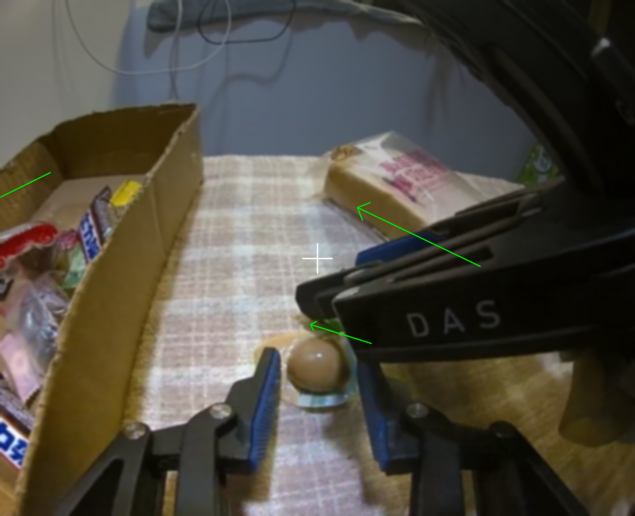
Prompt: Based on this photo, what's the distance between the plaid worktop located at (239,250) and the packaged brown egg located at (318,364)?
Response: 8.7 cm

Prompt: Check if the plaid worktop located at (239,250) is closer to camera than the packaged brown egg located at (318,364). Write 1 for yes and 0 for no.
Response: 0

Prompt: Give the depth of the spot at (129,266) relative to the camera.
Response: 10.3 cm

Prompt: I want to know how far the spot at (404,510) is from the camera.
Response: 8.3 cm

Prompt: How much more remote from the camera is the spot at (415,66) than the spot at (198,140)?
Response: 36.3 cm

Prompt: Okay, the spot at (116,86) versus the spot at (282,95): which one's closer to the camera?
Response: the spot at (116,86)

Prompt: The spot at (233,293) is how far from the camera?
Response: 15.0 cm

